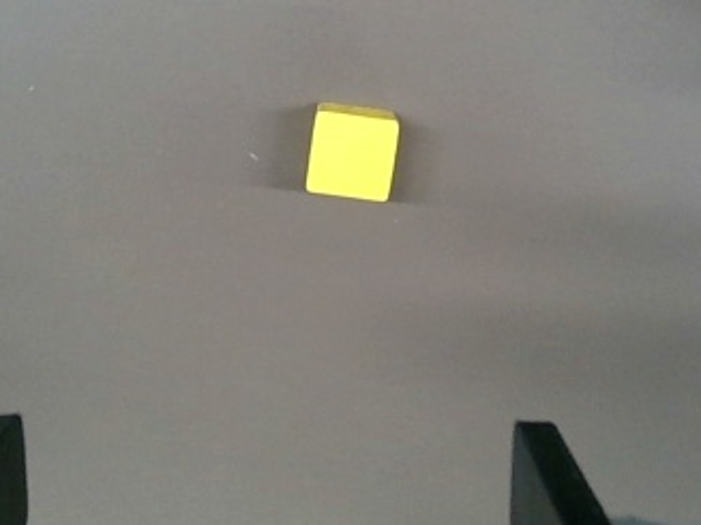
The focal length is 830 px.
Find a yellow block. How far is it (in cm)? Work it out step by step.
Position in the image: (352, 159)
Edges: (347, 195), (358, 108)
Span in the image = √((358 − 347)² + (195 − 108)²) = 88 px
True span ≈ 5.4 cm
Distance = focal length × true span ÷ span in the image = 830 × 5.4 ÷ 88 = 50.9 cm
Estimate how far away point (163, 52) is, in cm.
53.3
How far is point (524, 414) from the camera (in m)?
0.567
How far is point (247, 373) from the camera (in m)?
0.566
